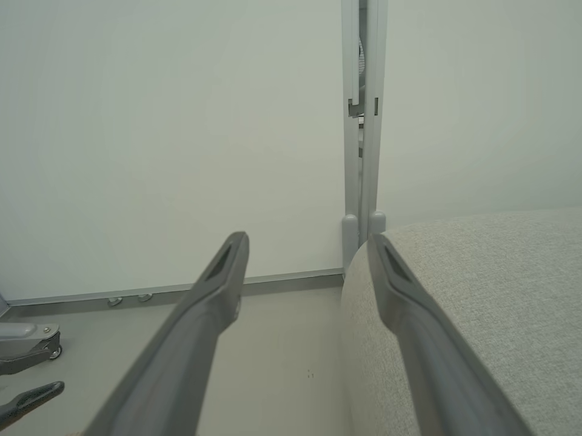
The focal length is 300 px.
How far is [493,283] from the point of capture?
29.8cm

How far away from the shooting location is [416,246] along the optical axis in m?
0.389

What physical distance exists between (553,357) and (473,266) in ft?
0.397

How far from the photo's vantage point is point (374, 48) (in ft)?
1.870

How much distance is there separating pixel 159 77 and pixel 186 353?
638 millimetres

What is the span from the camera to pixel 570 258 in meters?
0.305

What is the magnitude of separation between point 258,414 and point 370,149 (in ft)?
1.903

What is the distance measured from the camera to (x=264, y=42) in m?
0.558

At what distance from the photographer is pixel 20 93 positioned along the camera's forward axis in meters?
0.573

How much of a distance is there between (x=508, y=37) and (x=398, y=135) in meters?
0.279

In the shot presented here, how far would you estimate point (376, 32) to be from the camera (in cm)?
55.7

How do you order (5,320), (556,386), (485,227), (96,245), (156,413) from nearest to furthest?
1. (156,413)
2. (556,386)
3. (485,227)
4. (96,245)
5. (5,320)

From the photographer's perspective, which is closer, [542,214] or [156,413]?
[156,413]

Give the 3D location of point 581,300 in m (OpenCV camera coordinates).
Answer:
(0.265, 0.075, 0.256)

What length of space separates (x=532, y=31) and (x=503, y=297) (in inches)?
23.38

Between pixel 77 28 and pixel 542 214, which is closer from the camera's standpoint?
pixel 542 214

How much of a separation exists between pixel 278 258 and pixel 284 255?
1.9 cm

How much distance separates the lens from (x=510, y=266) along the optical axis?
0.312 m

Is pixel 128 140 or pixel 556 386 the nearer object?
pixel 556 386

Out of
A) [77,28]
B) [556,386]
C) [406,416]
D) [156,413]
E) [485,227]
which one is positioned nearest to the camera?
[156,413]

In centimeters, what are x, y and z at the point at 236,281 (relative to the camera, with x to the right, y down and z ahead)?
(-1.7, 2.0, 9.3)

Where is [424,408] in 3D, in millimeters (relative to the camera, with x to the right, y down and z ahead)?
(29, 42, 63)

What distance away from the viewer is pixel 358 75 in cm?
59.2
